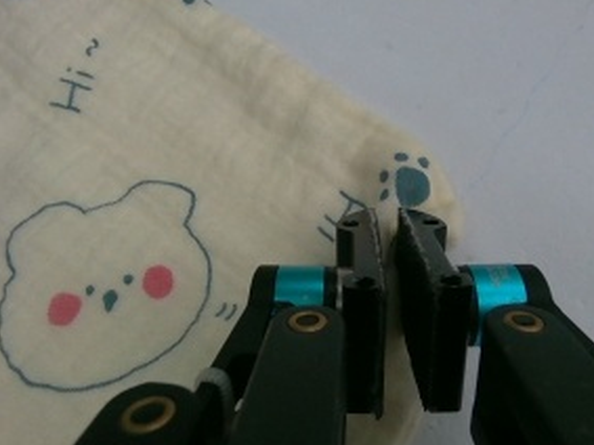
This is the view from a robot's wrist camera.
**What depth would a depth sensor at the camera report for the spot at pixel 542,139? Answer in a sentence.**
The camera is 12.0 cm from the spot at pixel 542,139.

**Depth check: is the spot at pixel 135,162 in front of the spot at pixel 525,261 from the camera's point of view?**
No.

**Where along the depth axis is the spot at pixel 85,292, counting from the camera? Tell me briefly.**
Looks like 11.7 cm.

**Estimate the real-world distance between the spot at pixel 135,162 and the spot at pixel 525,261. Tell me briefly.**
10.6 cm

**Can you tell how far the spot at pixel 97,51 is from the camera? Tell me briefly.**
Around 14.7 cm.

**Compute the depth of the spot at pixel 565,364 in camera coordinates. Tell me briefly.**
About 5.5 cm from the camera.

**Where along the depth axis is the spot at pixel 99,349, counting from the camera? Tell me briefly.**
Around 11.1 cm.

